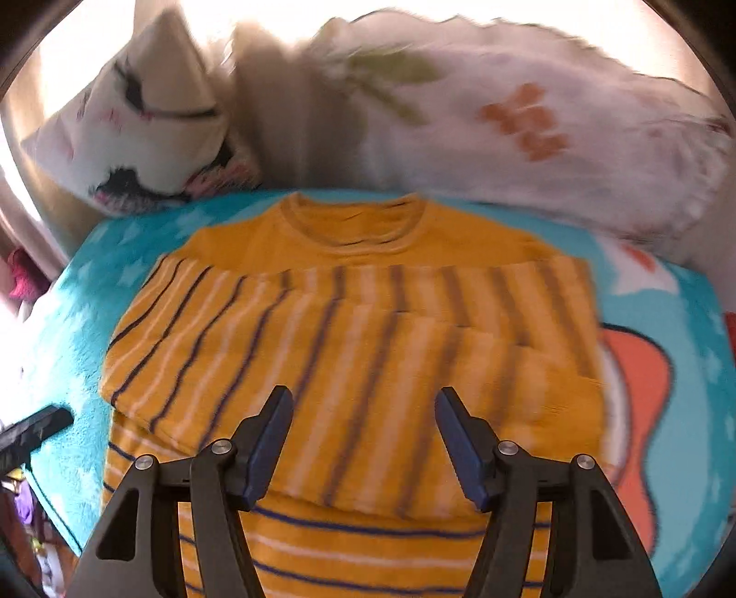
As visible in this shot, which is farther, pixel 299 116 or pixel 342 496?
pixel 299 116

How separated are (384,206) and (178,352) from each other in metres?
0.230

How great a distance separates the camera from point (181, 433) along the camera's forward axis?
0.142 metres

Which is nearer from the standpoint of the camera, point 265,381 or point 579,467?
point 579,467

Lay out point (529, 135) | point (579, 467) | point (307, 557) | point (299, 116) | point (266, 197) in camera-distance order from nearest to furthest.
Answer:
point (579, 467) < point (307, 557) < point (529, 135) < point (299, 116) < point (266, 197)

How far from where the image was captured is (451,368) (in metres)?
0.169

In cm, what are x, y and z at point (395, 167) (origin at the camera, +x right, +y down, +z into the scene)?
(3.2, -15.2, 26.0)

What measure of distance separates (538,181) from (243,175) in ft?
0.995

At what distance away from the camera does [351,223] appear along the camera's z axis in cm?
25.4

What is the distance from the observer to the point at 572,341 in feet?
0.536

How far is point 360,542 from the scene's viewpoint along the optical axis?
0.128 meters

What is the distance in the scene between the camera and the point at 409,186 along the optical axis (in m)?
0.274

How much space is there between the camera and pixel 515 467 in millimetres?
62

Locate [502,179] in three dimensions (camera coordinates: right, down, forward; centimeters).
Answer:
(12.8, -12.7, 21.9)

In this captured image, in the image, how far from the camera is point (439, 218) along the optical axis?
0.239 meters

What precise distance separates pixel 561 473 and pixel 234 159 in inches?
13.32

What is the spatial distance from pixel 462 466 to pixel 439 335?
109 mm
